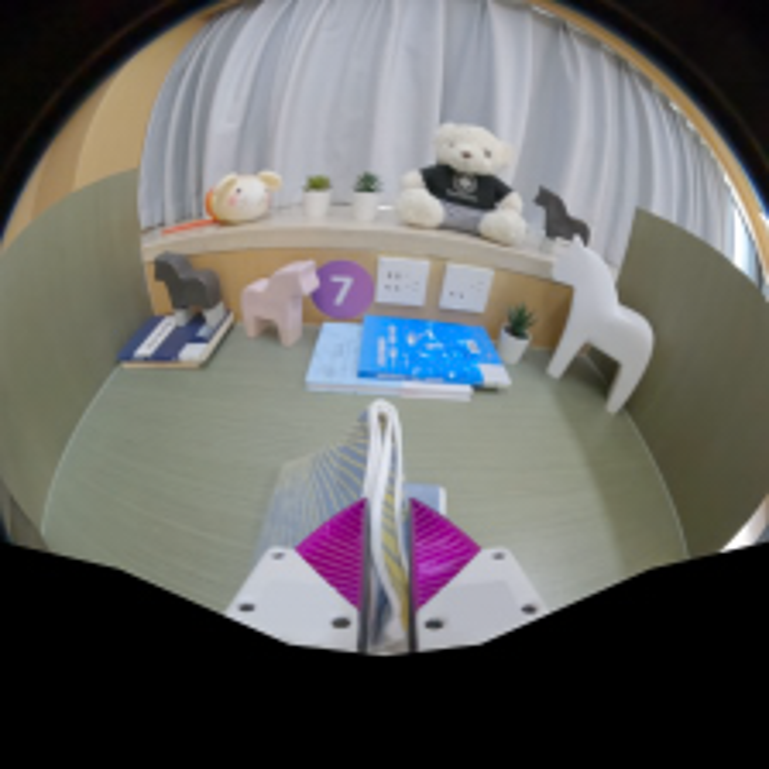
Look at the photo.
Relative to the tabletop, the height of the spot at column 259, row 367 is 0.0 cm.
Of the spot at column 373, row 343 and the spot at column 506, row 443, the spot at column 506, row 443 is lower.
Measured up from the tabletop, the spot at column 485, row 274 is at 14.1 cm.
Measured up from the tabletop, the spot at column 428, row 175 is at 30.5 cm.
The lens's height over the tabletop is 29.5 cm.
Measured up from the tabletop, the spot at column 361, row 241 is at 17.3 cm.
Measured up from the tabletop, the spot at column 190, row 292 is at 10.8 cm.
